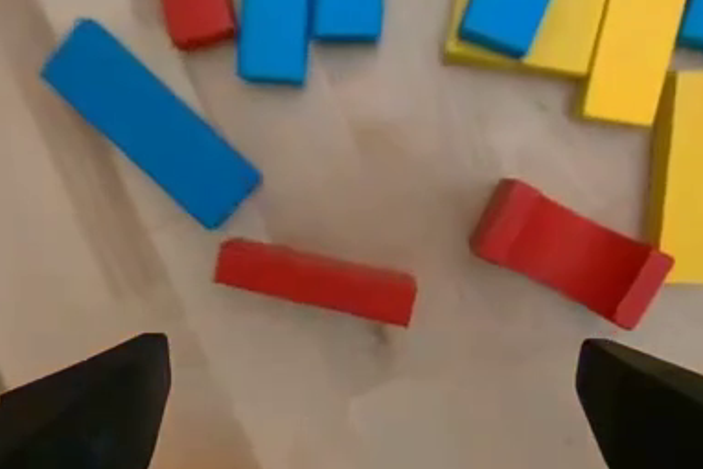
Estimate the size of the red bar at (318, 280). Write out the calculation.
Actual size ≈ 7.5 cm
Edges: (218, 259), (412, 301)
Size in pixels = √((412 − 218)² + (301 − 259)²) = 198 px
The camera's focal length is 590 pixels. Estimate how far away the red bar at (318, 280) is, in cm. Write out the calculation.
Depth = focal length × actual size ÷ size in pixels = 590 × 7.5 ÷ 198 = 22.3 cm
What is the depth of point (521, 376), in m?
0.243
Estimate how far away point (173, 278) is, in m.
0.254
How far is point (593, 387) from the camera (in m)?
0.102
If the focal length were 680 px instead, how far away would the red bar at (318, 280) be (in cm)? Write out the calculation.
Depth = focal length × actual size ÷ size in pixels = 680 × 7.5 ÷ 198 = 25.8 cm
